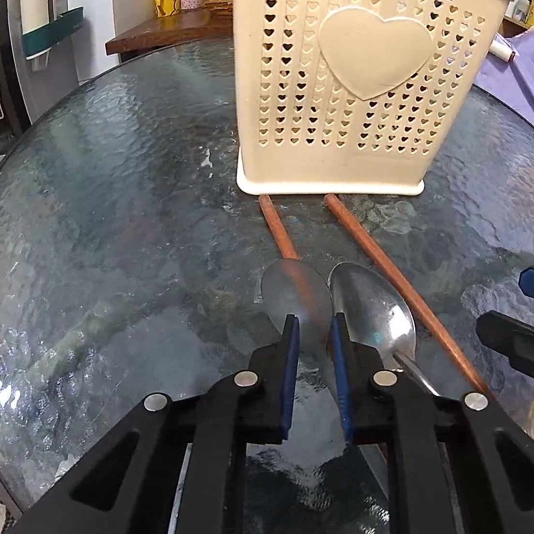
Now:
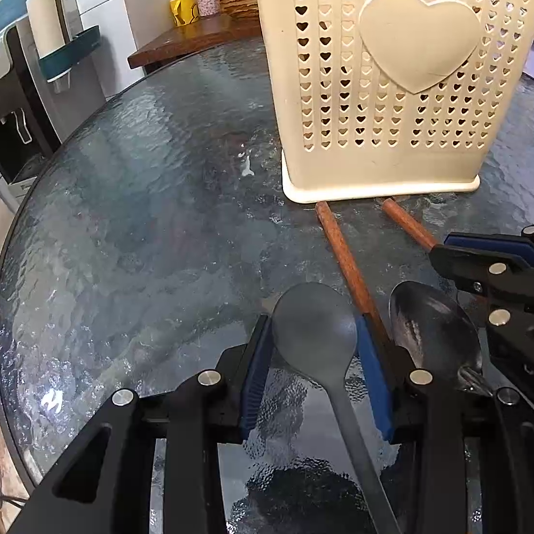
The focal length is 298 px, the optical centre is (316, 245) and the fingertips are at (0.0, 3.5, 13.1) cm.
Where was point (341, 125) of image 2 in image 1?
[295, 124]
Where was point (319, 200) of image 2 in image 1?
[267, 193]
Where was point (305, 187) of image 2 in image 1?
[257, 180]
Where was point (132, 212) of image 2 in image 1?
[94, 193]
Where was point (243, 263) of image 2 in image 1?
[194, 245]
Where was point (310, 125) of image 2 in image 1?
[266, 122]
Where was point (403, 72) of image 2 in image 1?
[355, 80]
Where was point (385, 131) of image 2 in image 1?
[335, 133]
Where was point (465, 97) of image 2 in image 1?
[412, 106]
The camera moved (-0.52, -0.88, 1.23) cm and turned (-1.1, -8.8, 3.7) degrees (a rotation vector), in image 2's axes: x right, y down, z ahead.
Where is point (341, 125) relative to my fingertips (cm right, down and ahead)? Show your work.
Match in image 1: (295, 124)
Lens distortion: small
Without the rotation = (295, 124) rotated by (1.1, 8.8, -3.7) degrees = (333, 118)
Parallax in x = 333 − 341 = -8 px, too small to triangulate
Depth by eye ≈ 13.7 cm
Right of the camera ≈ 1.2 cm
Down from the camera ≈ -5.9 cm
Offset = (right, down, depth) − fingertips = (1.2, -5.9, 13.7) − (0.0, 3.5, 13.1) = (1.2, -9.4, 0.6) cm
Would closing now pinch that exact spot? no
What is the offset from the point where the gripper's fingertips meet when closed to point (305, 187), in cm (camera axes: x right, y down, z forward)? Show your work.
Match in image 1: (257, 180)
Lens distortion: small
Without the rotation = (257, 180) rotated by (1.1, 8.8, -3.7) degrees = (299, 178)
Parallax in y = 178 − 187 = -9 px, too small to triangulate
Depth by eye ≈ 17.0 cm
Right of the camera = (x − centre x) × depth ÷ focal length = (305 − 316) × 17.0 ÷ 298 = -0.6 cm
Down from the camera = (y − centre y) × depth ÷ focal length = (187 − 245) × 17.0 ÷ 298 = -3.3 cm
Offset = (right, down, depth) − fingertips = (-0.6, -3.3, 17.0) − (0.0, 3.5, 13.1) = (-0.6, -6.8, 3.9) cm
Would closing now pinch that exact spot? no
